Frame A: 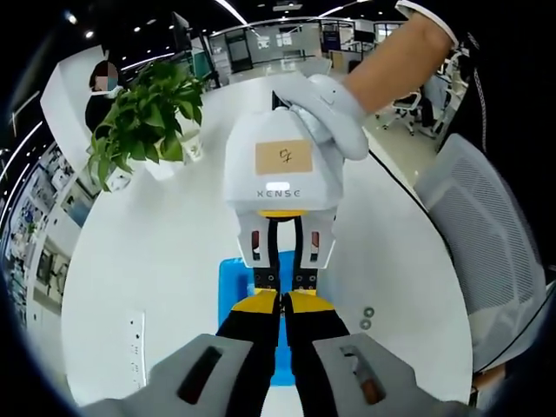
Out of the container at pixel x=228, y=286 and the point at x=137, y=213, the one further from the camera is the point at x=137, y=213.
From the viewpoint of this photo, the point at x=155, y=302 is 247 millimeters away.
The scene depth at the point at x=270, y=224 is 156 millimeters.
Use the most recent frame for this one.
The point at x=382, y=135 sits 1753 millimeters from the camera.
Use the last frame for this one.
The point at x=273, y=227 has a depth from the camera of 160 millimeters.
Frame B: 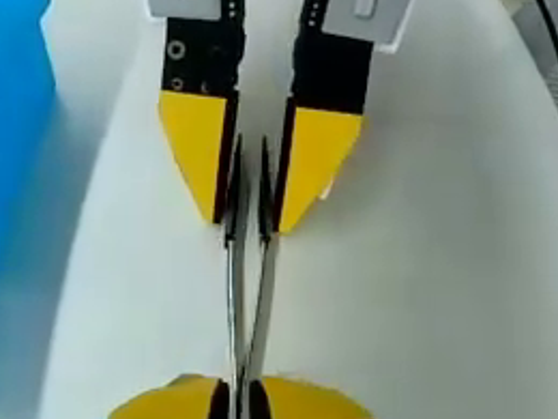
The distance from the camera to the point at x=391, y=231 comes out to 168 millimeters.
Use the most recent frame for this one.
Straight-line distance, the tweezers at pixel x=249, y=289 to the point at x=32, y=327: 74 millimeters.
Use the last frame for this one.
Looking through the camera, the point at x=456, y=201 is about 180 millimeters away.
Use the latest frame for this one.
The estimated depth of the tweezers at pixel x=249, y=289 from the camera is 149 millimeters.
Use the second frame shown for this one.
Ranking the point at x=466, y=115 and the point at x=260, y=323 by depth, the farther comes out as the point at x=466, y=115.
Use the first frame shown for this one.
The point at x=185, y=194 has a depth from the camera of 415 millimeters.
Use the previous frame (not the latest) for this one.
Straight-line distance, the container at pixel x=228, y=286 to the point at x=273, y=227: 130 millimeters.
